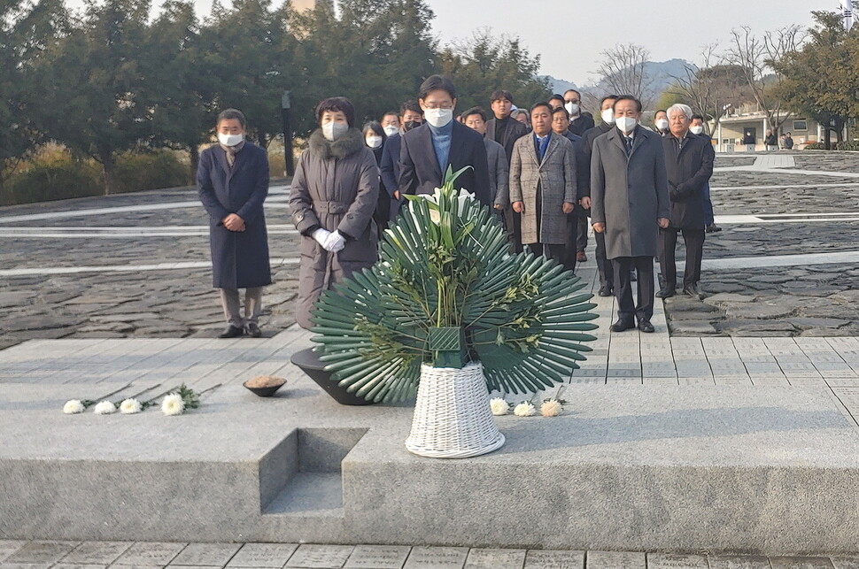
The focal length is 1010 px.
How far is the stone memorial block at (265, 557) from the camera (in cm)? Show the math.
Edges: (225, 568), (298, 545)
Physical size ≈ 29.1 cm
Apparent size = √((298 - 225)² + (568 - 545)²) = 77 px
Distance from the camera = focal length · physical size / apparent size = 1010 · 29.1 / 77 = 381.7 cm
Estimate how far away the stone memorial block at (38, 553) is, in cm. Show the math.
Edges: (0, 568), (76, 543)
Physical size ≈ 31.5 cm
Apparent size = √((76 - 0)² + (568 - 543)²) = 80 px
Distance from the camera = focal length · physical size / apparent size = 1010 · 31.5 / 80 = 397.7 cm
